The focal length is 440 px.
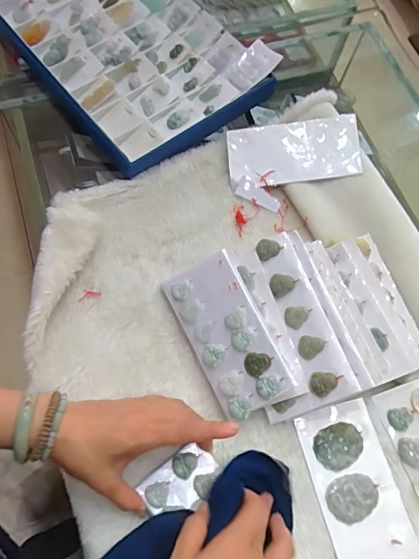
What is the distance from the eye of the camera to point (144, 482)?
16.20 inches

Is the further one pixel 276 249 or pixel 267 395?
pixel 276 249

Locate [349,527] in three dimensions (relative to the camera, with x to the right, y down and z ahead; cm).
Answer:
(12.9, 23.0, 41.8)

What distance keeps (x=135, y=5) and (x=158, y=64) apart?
0.348 feet

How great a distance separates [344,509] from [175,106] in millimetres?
484

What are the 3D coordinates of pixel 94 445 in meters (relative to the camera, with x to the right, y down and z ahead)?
(-0.097, 0.140, 0.368)

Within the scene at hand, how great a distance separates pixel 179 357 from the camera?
0.466m

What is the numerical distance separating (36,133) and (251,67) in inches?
14.73

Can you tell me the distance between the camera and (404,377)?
18.06 inches

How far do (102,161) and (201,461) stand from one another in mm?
423

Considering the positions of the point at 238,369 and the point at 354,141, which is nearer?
the point at 238,369

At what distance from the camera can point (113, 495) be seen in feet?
1.270

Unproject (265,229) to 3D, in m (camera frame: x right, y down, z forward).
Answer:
(0.064, -0.059, 0.525)

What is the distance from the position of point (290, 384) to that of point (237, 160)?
275mm

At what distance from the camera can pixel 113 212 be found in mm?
512

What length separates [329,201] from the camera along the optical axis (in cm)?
52.7

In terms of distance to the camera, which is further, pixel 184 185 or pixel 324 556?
pixel 184 185

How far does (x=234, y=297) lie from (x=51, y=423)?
0.210 m

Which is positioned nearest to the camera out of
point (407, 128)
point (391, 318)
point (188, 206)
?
point (391, 318)

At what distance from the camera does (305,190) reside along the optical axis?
0.535 meters

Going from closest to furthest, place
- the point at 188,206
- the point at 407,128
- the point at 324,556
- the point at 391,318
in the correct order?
the point at 324,556
the point at 391,318
the point at 188,206
the point at 407,128

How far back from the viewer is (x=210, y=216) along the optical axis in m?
0.527

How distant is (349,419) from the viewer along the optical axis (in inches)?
17.96
